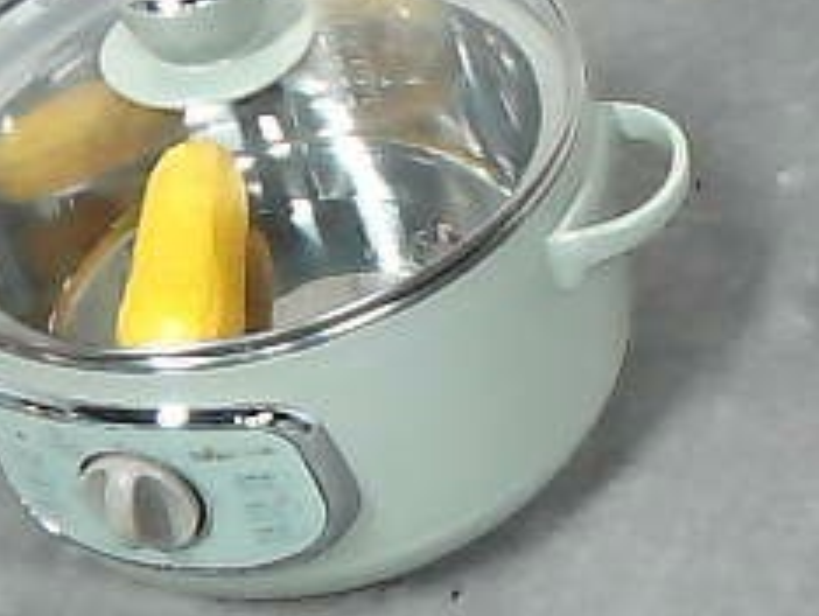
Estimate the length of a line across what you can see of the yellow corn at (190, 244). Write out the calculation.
Real size ≈ 4.6 cm
Edge pixels: (135, 241), (257, 248)
Size in pixels = √((257 - 135)² + (248 - 241)²) = 122 px
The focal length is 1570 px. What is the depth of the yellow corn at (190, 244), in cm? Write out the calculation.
Depth = focal length × real size / size in pixels = 1570 × 4.6 / 122 = 59.2 cm
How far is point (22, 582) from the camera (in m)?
0.591
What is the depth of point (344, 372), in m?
0.478
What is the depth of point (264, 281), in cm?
61.4
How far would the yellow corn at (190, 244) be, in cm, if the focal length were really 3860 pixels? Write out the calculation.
Depth = focal length × real size / size in pixels = 3860 × 4.6 / 122 = 145.5 cm
